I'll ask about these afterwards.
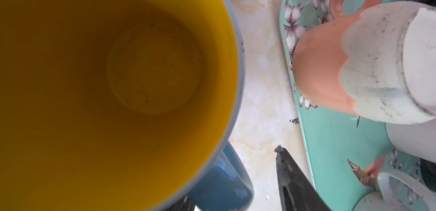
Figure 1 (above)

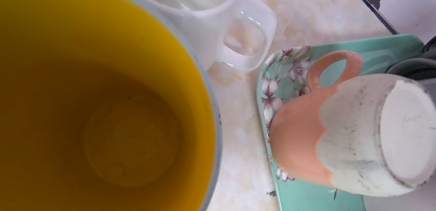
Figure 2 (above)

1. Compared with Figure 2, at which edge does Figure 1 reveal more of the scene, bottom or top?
Bottom
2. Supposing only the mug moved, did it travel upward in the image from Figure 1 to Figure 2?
No
